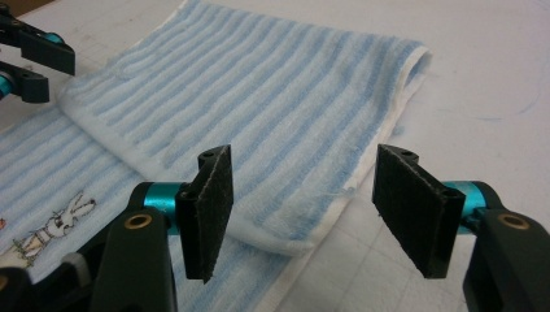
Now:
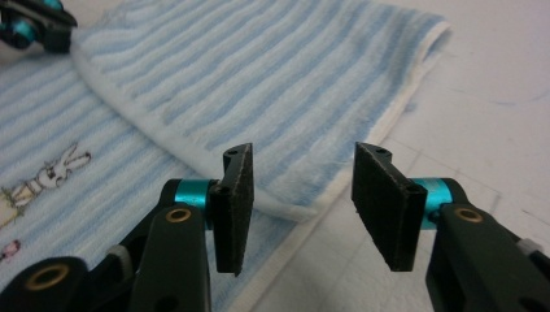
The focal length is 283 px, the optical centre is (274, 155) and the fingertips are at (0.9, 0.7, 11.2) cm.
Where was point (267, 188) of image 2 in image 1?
[264, 224]
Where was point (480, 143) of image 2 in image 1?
[470, 161]
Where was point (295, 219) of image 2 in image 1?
[291, 254]
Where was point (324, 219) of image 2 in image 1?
[319, 250]
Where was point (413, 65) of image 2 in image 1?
[395, 91]
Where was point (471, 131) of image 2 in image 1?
[460, 150]
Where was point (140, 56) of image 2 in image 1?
[140, 103]
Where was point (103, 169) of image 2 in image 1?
[106, 215]
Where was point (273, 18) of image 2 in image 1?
[262, 56]
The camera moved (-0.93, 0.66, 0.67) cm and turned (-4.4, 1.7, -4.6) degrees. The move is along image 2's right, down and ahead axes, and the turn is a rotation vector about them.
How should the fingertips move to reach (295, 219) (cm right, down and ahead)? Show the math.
Same point in image 1: (291, 254)
Lens distortion: small
With the camera's turn undone = (291, 254) rotated by (4.4, -1.7, 4.6) degrees = (275, 231)
Parallax in x = 275 - 295 = -20 px
Pixels from centre = 275 - 274 = 1 px
Depth = (focal length · move right - pixels from centre · move ahead) / parallax = (283 · (-0.93) - 1 · 0.67) / (-20) = (-263.19 - 0.67) / (-20) = -263.86 / (-20) = 13.2 cm
Right of the camera = (x - centre x) · depth / focal length = (295 - 274) · 13.2 / 283 = 1.0 cm
Down from the camera = (y - centre y) · depth / focal length = (219 - 155) · 13.2 / 283 = 3.0 cm
From the fingertips = (right, down, depth) - fingertips = (1.0, 3.0, 13.2) - (0.9, 0.7, 11.2) = (0.1, 2.3, 2.0) cm
If I closed now, would that point be between the fingertips? no
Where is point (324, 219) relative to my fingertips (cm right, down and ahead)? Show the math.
Same point in image 1: (319, 250)
Lens distortion: small
With the camera's turn undone = (319, 250) rotated by (4.4, -1.7, 4.6) degrees = (303, 229)
Parallax in x = 303 - 324 = -21 px
Pixels from centre = 303 - 274 = 29 px
Depth = (focal length · move right - pixels from centre · move ahead) / parallax = (283 · (-0.93) - 29 · 0.67) / (-21) = (-263.19 - 19.43) / (-21) = -282.62 / (-21) = 13.5 cm
Right of the camera = (x - centre x) · depth / focal length = (324 - 274) · 13.5 / 283 = 2.4 cm
Down from the camera = (y - centre y) · depth / focal length = (219 - 155) · 13.5 / 283 = 3.1 cm
From the fingertips = (right, down, depth) - fingertips = (2.4, 3.1, 13.5) - (0.9, 0.7, 11.2) = (1.5, 2.4, 2.3) cm
If I closed now, would that point be between the fingertips? no
